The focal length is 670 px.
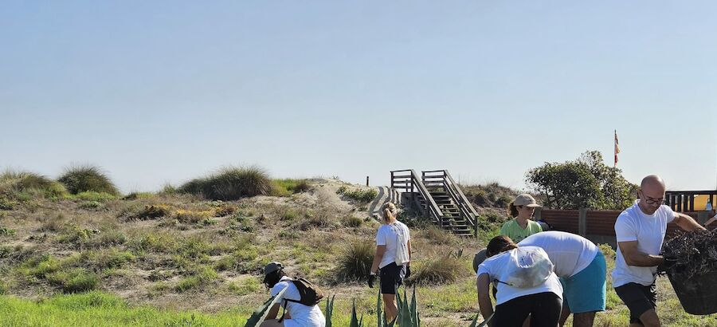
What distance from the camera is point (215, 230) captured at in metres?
18.6

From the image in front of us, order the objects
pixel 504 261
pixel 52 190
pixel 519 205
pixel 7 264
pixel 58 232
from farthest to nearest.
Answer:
pixel 52 190, pixel 58 232, pixel 7 264, pixel 519 205, pixel 504 261

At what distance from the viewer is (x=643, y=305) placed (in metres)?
4.86

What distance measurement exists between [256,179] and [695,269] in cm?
2244

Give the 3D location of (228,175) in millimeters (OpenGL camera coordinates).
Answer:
(-5109, -484, -26438)

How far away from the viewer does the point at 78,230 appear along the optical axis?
17.4 meters

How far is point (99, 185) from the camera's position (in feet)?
90.0

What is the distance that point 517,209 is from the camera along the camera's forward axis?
250 inches

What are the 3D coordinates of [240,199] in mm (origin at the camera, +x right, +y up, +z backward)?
(-4404, -1349, -25094)

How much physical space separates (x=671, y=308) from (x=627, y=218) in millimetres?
3988

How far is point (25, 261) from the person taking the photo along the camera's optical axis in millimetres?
15133

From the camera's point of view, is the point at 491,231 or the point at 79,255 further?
the point at 491,231

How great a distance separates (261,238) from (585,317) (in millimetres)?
13808

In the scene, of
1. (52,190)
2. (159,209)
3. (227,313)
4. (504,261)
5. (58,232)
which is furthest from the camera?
(52,190)

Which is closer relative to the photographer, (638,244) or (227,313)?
(638,244)

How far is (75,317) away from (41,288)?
17.5 feet

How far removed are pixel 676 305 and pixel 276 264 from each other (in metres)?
5.30

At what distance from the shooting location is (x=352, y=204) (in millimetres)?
25828

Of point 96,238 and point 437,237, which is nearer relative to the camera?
point 96,238

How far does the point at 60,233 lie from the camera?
57.8 feet

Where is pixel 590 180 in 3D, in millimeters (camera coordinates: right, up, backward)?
(8285, -611, -24047)

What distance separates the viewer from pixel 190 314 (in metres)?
8.98

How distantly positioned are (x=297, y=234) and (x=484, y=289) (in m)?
14.8
